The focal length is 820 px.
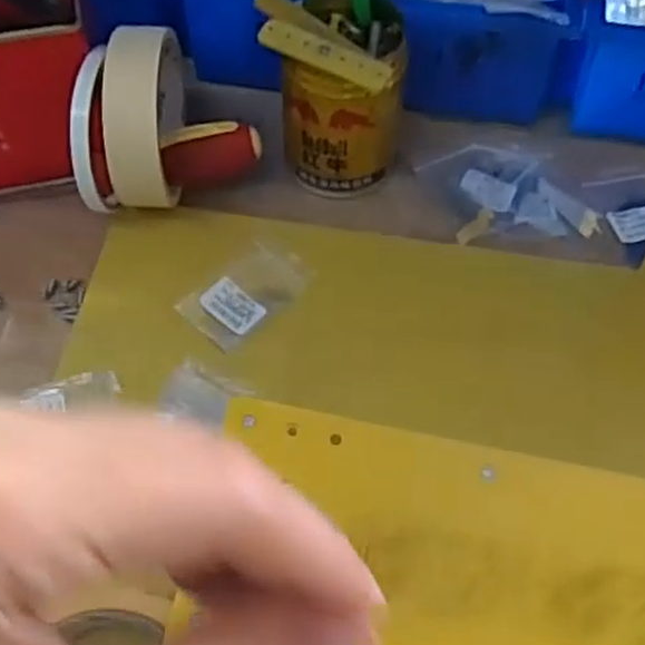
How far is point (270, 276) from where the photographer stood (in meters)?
0.42

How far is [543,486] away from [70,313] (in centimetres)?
24.4

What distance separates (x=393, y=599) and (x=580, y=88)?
1.009ft

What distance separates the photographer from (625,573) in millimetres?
296

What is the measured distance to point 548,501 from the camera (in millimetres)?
308

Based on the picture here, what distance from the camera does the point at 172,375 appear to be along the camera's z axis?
0.39 m

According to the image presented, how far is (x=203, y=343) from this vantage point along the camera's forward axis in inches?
15.82

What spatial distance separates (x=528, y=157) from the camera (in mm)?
470

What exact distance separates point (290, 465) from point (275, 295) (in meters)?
0.12

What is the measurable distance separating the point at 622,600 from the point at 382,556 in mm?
86

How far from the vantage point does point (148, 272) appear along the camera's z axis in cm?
42.0

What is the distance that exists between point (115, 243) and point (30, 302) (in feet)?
0.17

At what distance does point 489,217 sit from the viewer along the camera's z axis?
44.6cm

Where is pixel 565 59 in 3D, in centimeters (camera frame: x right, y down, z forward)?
(13.1, -14.2, 44.6)

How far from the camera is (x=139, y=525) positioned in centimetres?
12.3

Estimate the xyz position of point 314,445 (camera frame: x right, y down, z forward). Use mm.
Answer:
(-3, 48, 318)

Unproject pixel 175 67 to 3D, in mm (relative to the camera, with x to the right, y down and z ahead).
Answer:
(-81, -139, 446)
